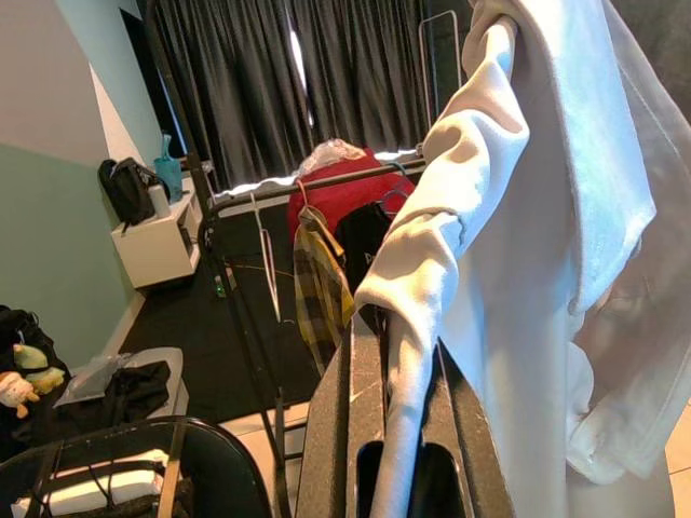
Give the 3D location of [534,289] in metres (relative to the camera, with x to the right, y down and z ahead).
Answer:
(0.060, 0.011, 0.140)

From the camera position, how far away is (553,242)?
0.137m

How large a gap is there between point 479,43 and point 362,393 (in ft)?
0.384

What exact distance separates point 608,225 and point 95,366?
1283 mm

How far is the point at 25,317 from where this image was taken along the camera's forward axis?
1082 mm

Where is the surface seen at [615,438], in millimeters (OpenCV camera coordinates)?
(124, 85, 201)

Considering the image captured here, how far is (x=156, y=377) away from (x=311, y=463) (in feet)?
4.086

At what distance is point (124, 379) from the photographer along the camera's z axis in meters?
1.094

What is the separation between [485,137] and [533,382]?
8.3cm

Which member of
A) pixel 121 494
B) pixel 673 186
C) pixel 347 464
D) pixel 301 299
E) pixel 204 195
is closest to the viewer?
pixel 347 464

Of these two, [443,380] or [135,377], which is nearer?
[443,380]

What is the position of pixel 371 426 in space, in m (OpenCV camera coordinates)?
(0.004, 0.027, 0.068)

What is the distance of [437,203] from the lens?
95 mm

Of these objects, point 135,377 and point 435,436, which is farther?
point 135,377

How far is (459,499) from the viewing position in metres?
0.062

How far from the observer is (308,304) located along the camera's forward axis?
1115 mm

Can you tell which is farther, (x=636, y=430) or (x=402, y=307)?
(x=636, y=430)

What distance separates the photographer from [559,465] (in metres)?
0.155

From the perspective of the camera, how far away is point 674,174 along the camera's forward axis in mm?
177

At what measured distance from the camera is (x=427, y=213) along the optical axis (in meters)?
0.095

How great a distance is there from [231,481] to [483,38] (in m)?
0.631

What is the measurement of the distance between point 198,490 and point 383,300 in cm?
63.6

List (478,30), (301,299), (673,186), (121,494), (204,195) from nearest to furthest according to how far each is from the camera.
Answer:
(478,30), (673,186), (121,494), (204,195), (301,299)
